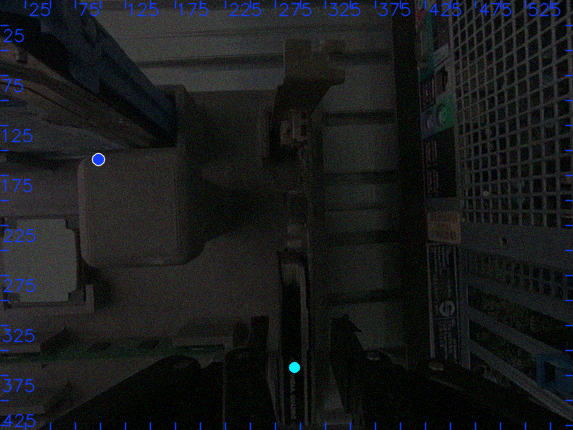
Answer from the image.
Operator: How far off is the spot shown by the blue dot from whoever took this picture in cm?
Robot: 8.7 cm
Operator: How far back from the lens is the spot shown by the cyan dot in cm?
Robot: 15.6 cm
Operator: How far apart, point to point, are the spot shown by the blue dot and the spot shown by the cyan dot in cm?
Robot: 11.7 cm
